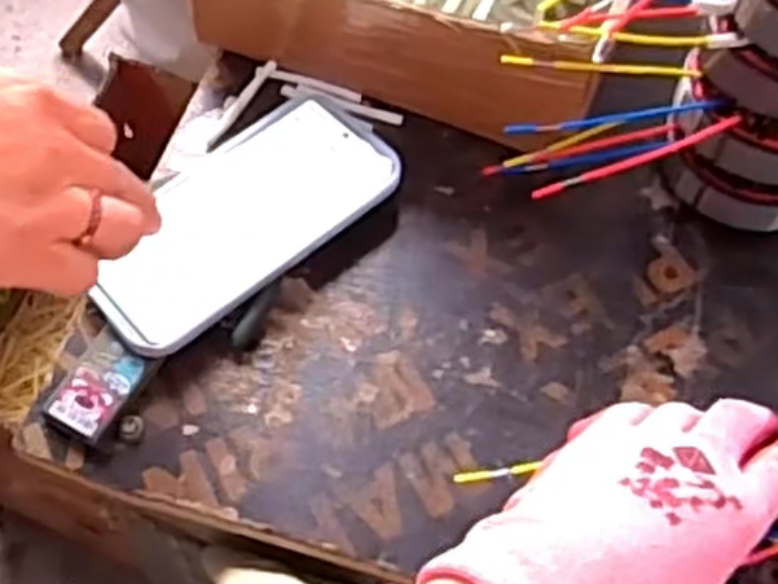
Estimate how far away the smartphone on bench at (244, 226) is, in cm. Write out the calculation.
Edge pixels: (103, 317), (369, 124)
True size ~ 17.1 cm
Size in the image = sqrt((369 - 103)**2 + (317 - 124)**2) = 329 px
Focal length ~ 1020 px
Depth = focal length * true size / size in the image = 1020 * 17.1 / 329 = 53.0 cm
